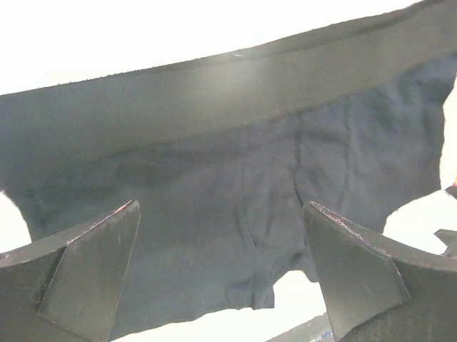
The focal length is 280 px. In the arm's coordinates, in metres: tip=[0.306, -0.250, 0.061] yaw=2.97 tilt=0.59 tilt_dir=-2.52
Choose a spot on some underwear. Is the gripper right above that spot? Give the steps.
Underwear: pixel (214, 178)
Going straight down, the gripper lands at: (193, 173)
Offset right in the picture ≈ 0.016 m
Offset up in the picture ≈ -0.007 m
Picture right, in the arm's axes = (cos(yaw), sin(yaw)) = (cos(2.97), sin(2.97)) = (-0.985, 0.171)
Picture up, in the arm's axes = (-sin(yaw), cos(yaw)) = (-0.171, -0.985)
Move = offset right · picture right + offset up · picture up = 0.016 · (-0.985, 0.171) + (-0.007) · (-0.171, -0.985) = (-0.015, 0.010) m
New position = tip + move = (0.306, -0.250) + (-0.015, 0.010) = (0.291, -0.240) m
Distance to move = √((-0.015)² + 0.010²) = 0.018 m
Lined up (within 0.02 m)? 0.018 < 0.02, so yes
